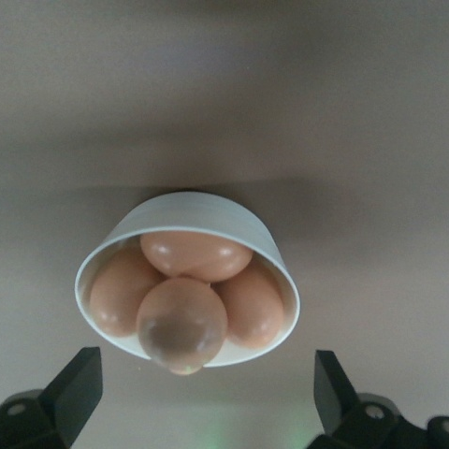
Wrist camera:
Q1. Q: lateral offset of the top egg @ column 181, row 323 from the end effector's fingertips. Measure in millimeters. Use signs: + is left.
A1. 13

